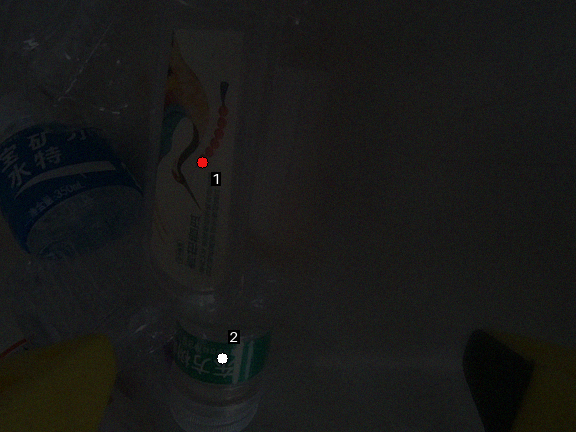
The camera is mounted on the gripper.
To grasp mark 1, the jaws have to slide left.
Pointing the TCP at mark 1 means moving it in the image up.
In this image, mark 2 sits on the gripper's left.
